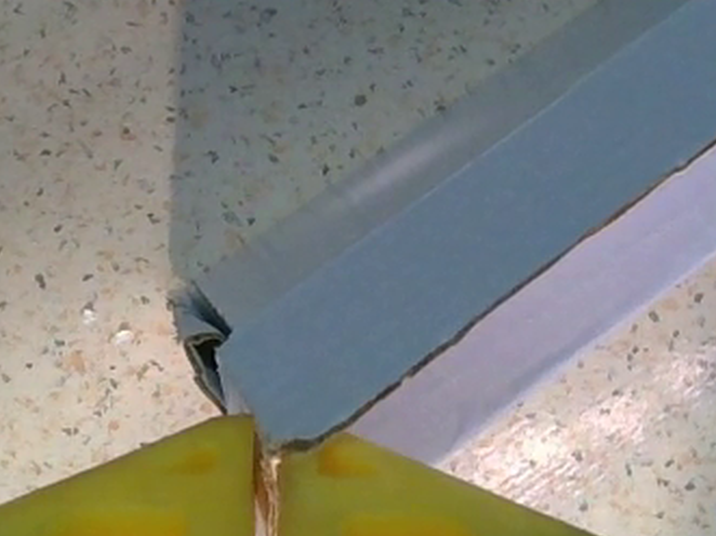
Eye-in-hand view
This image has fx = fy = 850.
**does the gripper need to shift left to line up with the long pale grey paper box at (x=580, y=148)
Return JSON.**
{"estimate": false}

